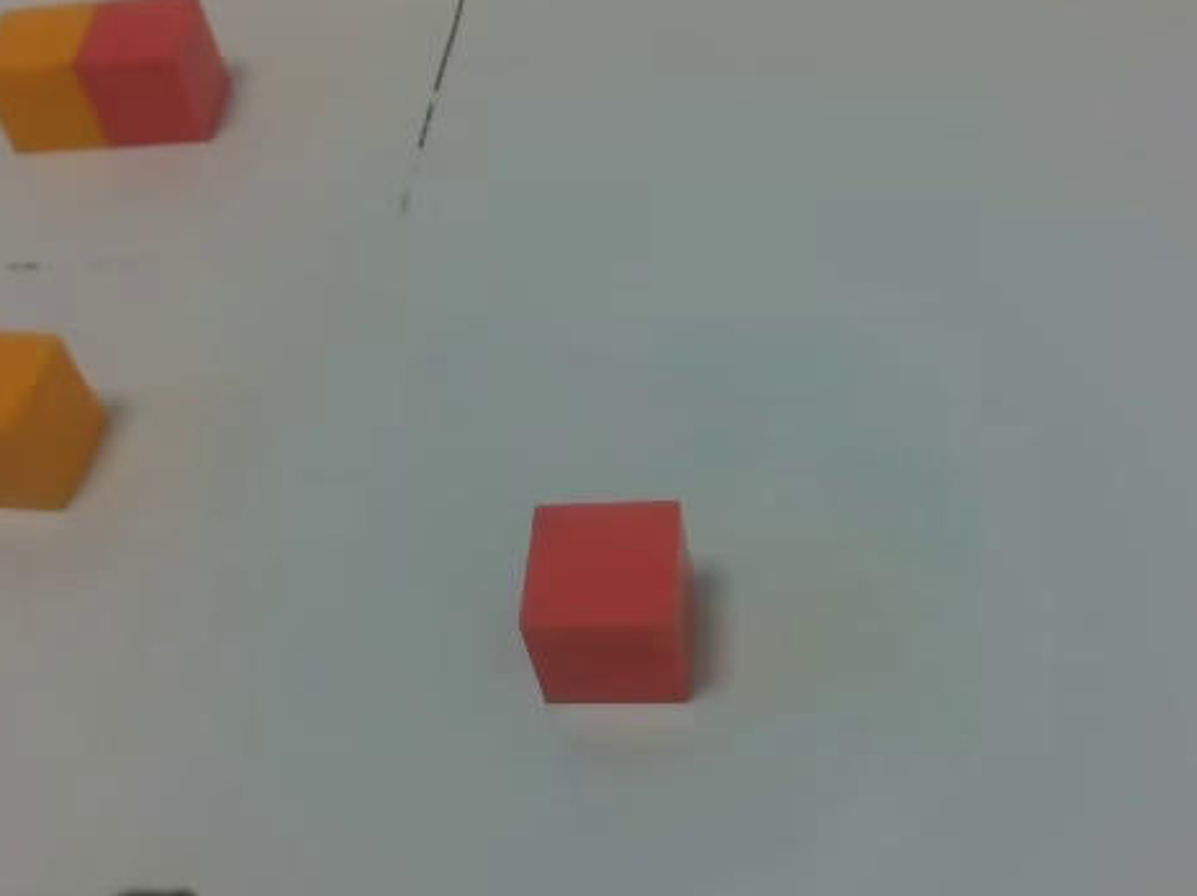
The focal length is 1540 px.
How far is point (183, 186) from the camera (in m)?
0.597
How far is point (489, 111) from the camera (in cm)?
60.4
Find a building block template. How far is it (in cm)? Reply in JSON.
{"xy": [124, 73], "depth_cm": 58.7}
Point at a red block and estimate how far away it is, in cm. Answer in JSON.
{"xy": [610, 581], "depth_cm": 39.8}
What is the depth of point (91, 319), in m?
0.551
